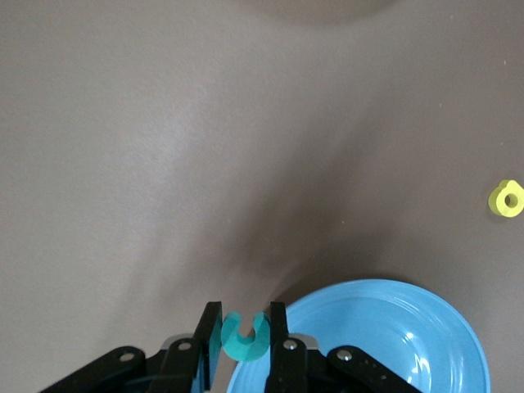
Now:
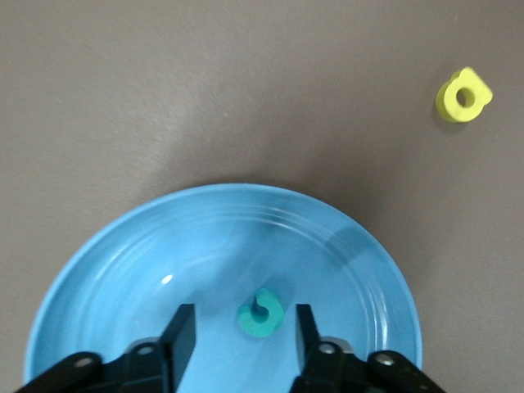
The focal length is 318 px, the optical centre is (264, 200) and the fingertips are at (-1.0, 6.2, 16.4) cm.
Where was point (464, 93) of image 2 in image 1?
[510, 197]
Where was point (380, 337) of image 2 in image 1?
[458, 385]
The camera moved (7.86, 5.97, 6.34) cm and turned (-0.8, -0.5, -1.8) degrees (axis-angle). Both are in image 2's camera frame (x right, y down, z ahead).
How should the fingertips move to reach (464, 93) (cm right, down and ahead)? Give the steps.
Match in image 1: (510, 197)
Lens distortion: small
With the camera's turn undone = (510, 197) rotated by (0.8, 0.5, 1.8) degrees = (515, 200)
Disparity in y = 200 - 93 = 107 px
Pixels from centre = 200 - 200 = 0 px
Depth = (focal length * move down - pixels from centre * move ahead) / disparity = (318 * 5.97 - 0 * 6.34) / 107 = (1898.46 - 0) / 107 = 1898.46 / 107 = 17.7 cm
Right of the camera = (x - centre x) * depth / focal length = (464 - 264) * 17.7 / 318 = 11.1 cm
Down from the camera = (y - centre y) * depth / focal length = (93 - 200) * 17.7 / 318 = -6.0 cm
From the fingertips = (right, down, depth) - fingertips = (11.1, -6.0, 17.7) - (-1.0, 6.2, 16.4) = (12.1, -12.2, 1.3) cm
Would closing now pinch that exact spot? no
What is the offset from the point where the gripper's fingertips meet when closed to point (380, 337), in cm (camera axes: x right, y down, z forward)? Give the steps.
Match in image 1: (458, 385)
Lens distortion: small
With the camera's turn undone = (458, 385) rotated by (0.8, 0.5, 1.8) degrees = (454, 386)
Disparity in x = 454 - 380 = 74 px
Pixels from centre = 454 - 264 = 190 px
Depth = (focal length * move right - pixels from centre * move ahead) / disparity = (318 * 7.86 - 190 * 6.34) / 74 = (2499.48 - 1204.6) / 74 = 1294.88 / 74 = 17.5 cm
Right of the camera = (x - centre x) * depth / focal length = (380 - 264) * 17.5 / 318 = 6.4 cm
Down from the camera = (y - centre y) * depth / focal length = (337 - 200) * 17.5 / 318 = 7.5 cm
From the fingertips = (right, down, depth) - fingertips = (6.4, 7.5, 17.5) - (-1.0, 6.2, 16.4) = (7.4, 1.3, 1.1) cm
Would closing now pinch that exact spot? no
